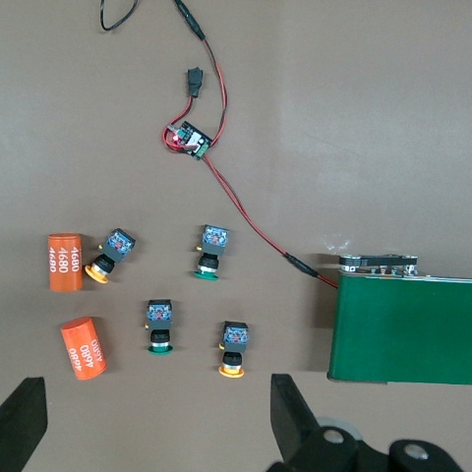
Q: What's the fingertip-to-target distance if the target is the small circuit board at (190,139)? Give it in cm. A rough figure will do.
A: 43 cm
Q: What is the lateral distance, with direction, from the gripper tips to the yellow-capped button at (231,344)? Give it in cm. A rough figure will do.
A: right: 8 cm
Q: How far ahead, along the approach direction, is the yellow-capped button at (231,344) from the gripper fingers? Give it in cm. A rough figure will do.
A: 39 cm
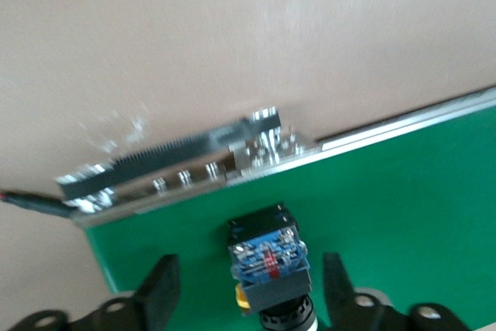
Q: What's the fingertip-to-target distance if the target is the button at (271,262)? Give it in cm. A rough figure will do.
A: 1 cm
